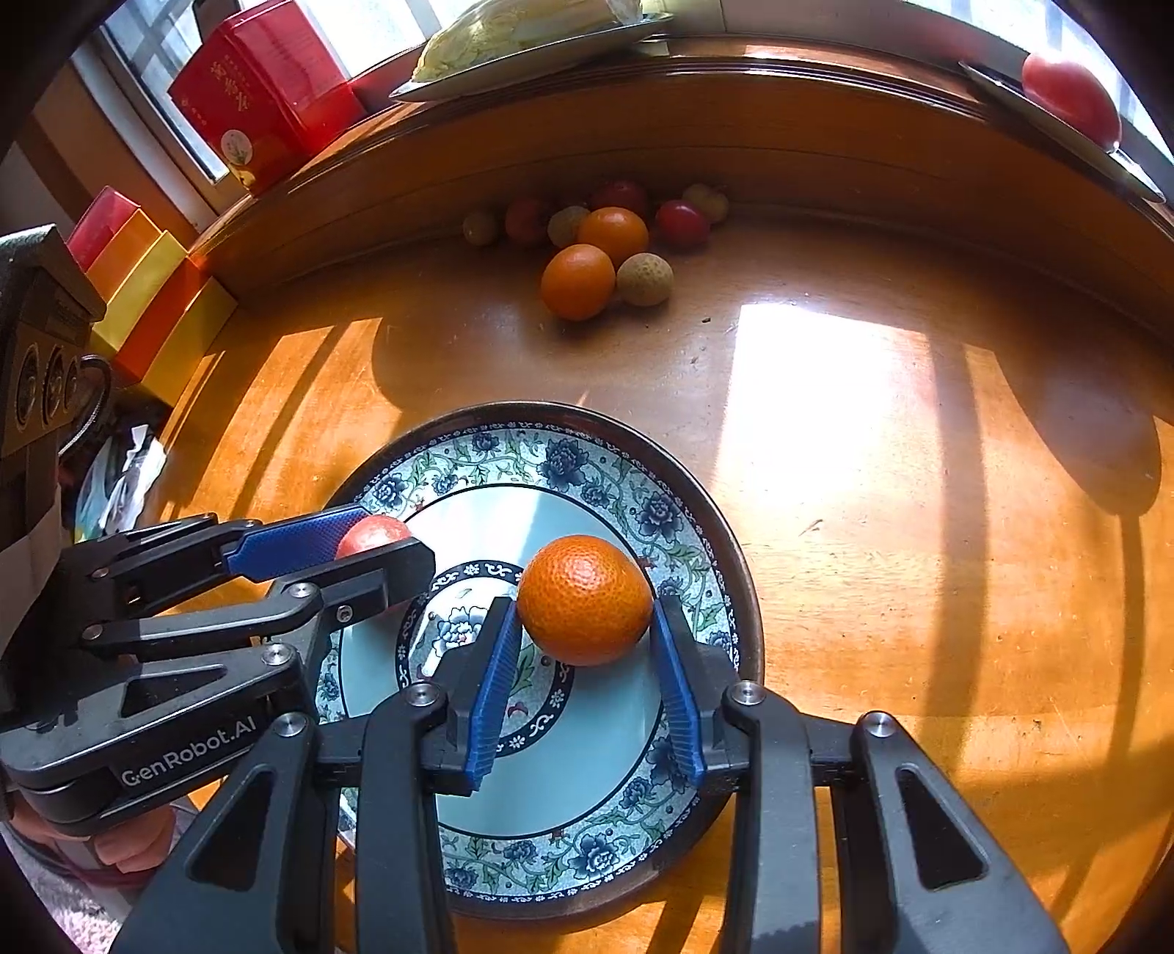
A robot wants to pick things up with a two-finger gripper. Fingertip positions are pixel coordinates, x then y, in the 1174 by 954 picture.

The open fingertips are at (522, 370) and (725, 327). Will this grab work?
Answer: No

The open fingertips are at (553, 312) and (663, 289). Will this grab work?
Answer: No

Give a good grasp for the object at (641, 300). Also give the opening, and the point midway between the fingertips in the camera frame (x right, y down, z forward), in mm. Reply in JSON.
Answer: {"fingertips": [[528, 320], [693, 273]], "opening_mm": 79, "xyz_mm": [10, -90, 192]}

